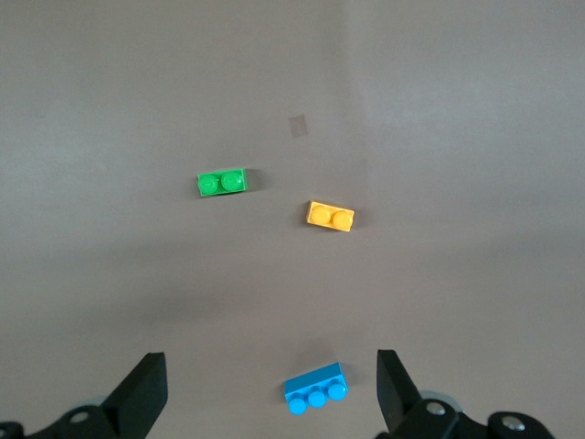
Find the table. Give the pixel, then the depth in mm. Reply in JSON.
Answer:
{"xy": [270, 361], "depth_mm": 566}

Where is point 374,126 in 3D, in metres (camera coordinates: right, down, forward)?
(0.122, -0.139, 0.530)

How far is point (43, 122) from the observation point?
0.516m

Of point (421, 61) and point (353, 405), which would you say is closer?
point (421, 61)

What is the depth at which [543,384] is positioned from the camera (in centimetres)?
58.1

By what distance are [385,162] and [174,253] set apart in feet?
1.141

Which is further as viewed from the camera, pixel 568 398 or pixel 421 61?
pixel 568 398

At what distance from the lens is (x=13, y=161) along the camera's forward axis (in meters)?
0.521

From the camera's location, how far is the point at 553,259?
0.558 m

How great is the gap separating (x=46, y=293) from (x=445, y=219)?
0.627m

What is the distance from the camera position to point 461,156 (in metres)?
0.538

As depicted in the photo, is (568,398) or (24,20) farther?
(568,398)

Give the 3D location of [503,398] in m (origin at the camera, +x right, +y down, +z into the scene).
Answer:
(0.352, 0.298, 0.582)

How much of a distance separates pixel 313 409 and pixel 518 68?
61.7cm

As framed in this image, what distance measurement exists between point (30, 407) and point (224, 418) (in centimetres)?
30.8

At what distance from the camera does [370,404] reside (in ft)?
1.897

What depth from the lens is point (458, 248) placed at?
0.553 metres

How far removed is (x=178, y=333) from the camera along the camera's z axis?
55.7 cm
